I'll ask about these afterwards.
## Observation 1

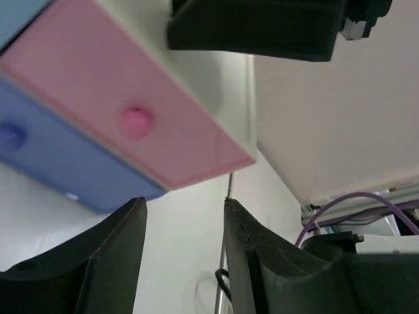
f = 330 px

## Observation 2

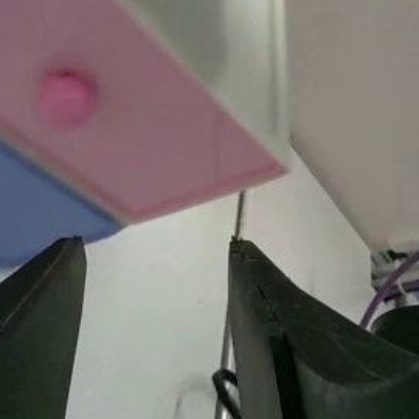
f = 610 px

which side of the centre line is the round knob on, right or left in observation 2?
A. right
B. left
B
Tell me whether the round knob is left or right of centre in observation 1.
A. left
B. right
A
